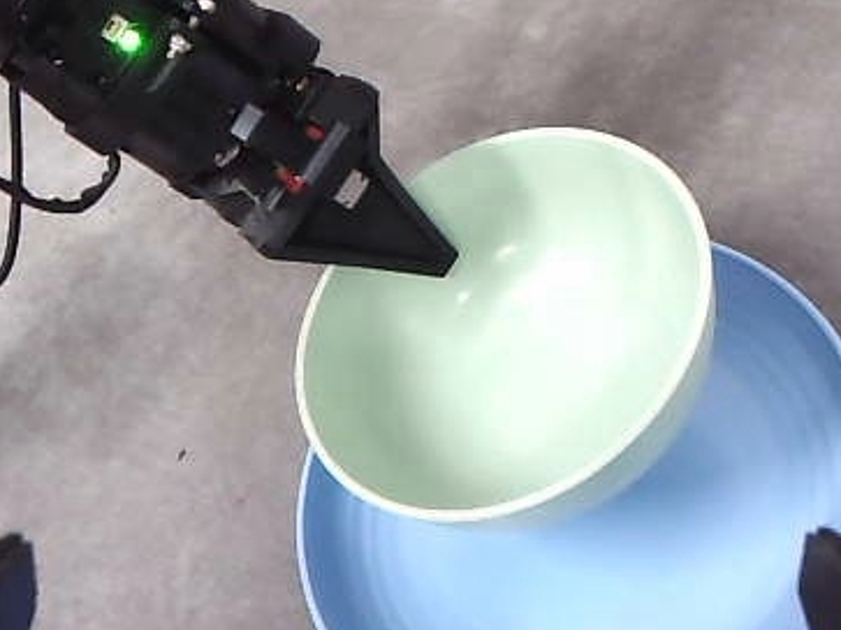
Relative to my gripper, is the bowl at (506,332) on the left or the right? right
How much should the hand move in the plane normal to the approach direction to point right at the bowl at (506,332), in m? right by 0.032m; down by 0.069m
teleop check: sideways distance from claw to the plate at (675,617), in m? right by 0.081m
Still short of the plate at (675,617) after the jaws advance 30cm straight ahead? no
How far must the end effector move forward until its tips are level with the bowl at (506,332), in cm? about 24.2cm
